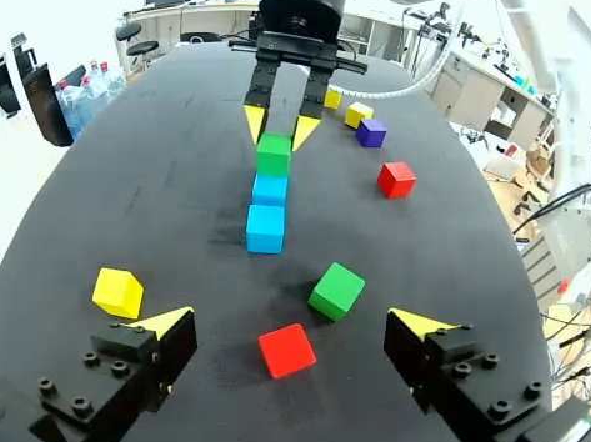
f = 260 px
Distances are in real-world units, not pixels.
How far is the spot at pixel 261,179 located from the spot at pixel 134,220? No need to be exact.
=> 5 inches
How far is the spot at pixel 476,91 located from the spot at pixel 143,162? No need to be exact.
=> 83 inches
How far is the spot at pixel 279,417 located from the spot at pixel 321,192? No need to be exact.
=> 9 inches
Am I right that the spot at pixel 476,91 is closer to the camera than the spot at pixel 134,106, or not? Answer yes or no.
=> no
